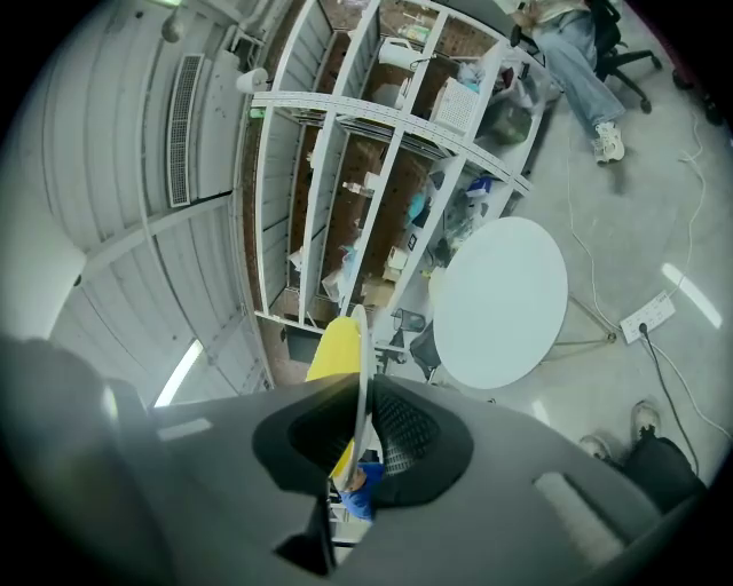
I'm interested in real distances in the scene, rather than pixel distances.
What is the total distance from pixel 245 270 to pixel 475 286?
2663 mm

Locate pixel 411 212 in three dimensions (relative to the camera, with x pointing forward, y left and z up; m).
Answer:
(1.163, -0.310, 0.572)

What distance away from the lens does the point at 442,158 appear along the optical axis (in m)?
1.215

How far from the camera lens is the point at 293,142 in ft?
3.774

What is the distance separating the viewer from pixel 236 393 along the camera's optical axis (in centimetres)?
302.5

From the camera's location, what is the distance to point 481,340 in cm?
40.5

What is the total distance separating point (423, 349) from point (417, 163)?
1.771 metres

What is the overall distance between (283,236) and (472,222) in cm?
180.9

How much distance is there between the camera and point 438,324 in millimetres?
615

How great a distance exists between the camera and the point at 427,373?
1.523 meters

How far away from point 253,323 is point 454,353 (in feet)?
10.498

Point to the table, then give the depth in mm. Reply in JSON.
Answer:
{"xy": [501, 303], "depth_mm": 373}

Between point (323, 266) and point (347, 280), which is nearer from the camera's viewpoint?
point (347, 280)

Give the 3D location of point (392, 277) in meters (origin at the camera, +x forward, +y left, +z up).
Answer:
(1.470, -0.202, 0.120)

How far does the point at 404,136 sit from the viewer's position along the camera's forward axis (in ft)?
3.764

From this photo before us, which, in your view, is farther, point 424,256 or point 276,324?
point 276,324

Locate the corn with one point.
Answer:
(333, 349)

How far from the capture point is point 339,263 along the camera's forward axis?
6.663 feet

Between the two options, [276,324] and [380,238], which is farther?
[276,324]
